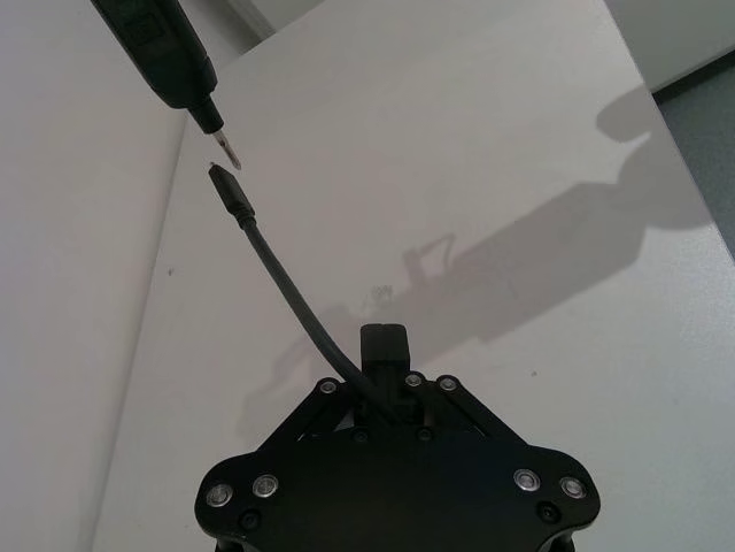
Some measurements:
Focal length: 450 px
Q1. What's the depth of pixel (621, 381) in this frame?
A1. Approx. 26.5 cm.

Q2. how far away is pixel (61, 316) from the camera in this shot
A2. Approx. 50.2 cm.

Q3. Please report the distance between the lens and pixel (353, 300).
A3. Approx. 38.7 cm.

